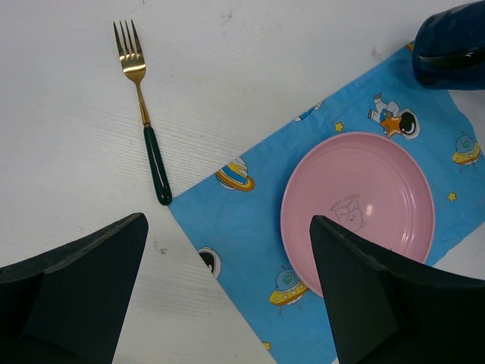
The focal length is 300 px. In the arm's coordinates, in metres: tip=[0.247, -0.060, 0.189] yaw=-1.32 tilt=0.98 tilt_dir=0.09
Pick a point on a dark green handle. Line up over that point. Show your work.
Dark green handle: at (155, 163)
Where the gripper would land: (196, 213)
Error right in the image ≈ -0.043 m
Error up in the image ≈ 0.052 m
Image right, in the arm's axes = (cos(yaw), sin(yaw)) = (cos(-1.32), sin(-1.32)) = (0.248, -0.969)
Image up, in the arm's axes = (-sin(yaw), cos(yaw)) = (0.969, 0.248)
Move = error right × image right + error up × image up = -0.043 × (0.248, -0.969) + 0.052 × (0.969, 0.248) = (0.040, 0.055) m
New position = tip + move = (0.247, -0.060) + (0.040, 0.055) = (0.287, -0.005) m
Length of the move = √(0.040² + 0.055²) = 0.068 m
Lined up before the move (within 0.02 m)? 0.068 ≥ 0.02, so no
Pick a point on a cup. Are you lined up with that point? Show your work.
Cup: at (451, 45)
Where the gripper would land: (196, 213)
Error right in the image ≈ 0.240 m
Error up in the image ≈ 0.169 m
Image right, in the arm's axes = (cos(yaw), sin(yaw)) = (cos(-1.32), sin(-1.32)) = (0.248, -0.969)
Image up, in the arm's axes = (-sin(yaw), cos(yaw)) = (0.969, 0.248)
Move = error right × image right + error up × image up = 0.240 × (0.248, -0.969) + 0.169 × (0.969, 0.248) = (0.223, -0.191) m
New position = tip + move = (0.247, -0.060) + (0.223, -0.191) = (0.470, -0.251) m
Length of the move = √(0.223² + (-0.191)²) = 0.294 m
Lined up (within 0.02 m)? 0.294 ≥ 0.02, so no
